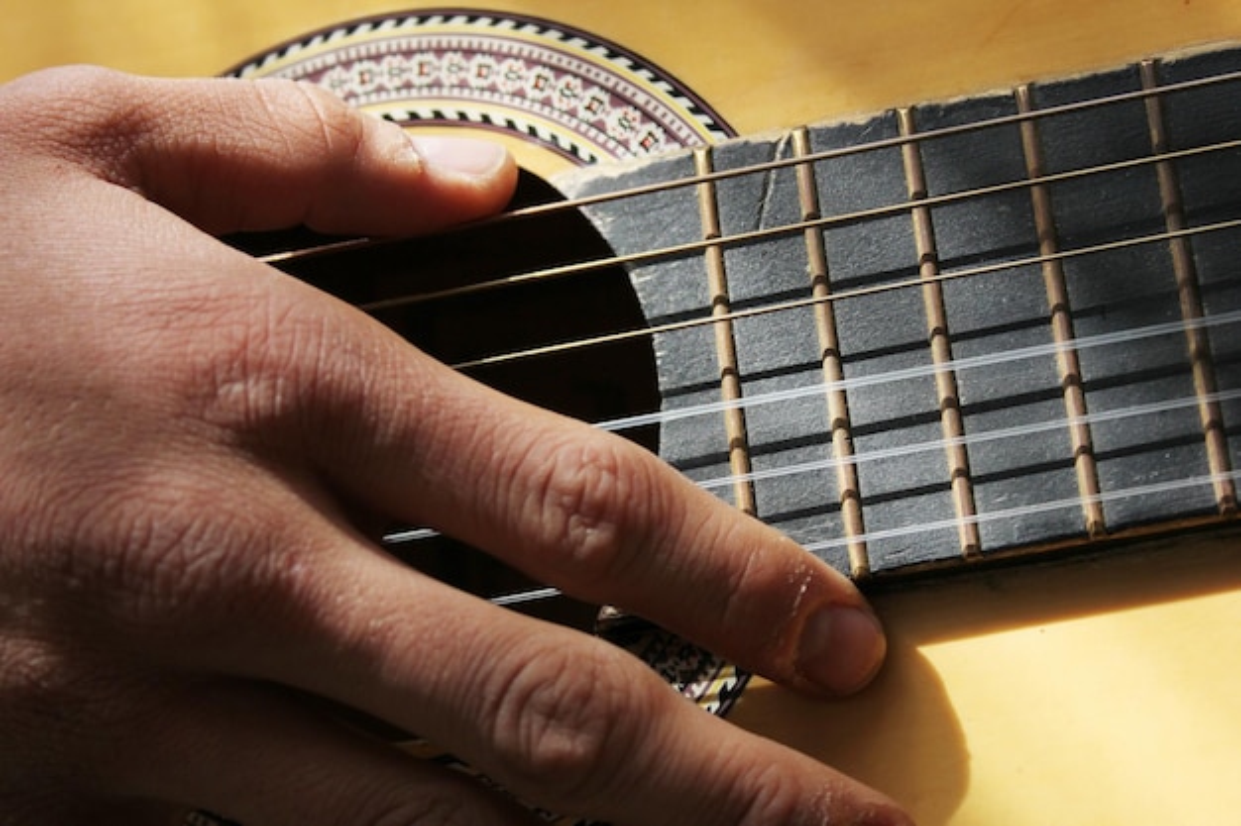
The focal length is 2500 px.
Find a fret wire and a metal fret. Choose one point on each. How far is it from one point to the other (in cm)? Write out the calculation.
Fret wire: at (1063, 325), depth ≈ 32.4 cm
Metal fret: at (1188, 302), depth ≈ 32.1 cm
Difference in the image plane ≈ 1.6 cm
Depth difference = 32.4 − 32.1 = 0.3 cm
Total distance = √(difference in the image plane² + depth difference²) = √(1.6² + 0.3²) = 1.6 cm
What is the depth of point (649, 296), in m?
0.34
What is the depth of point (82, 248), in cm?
31.3
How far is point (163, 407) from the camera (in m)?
0.30
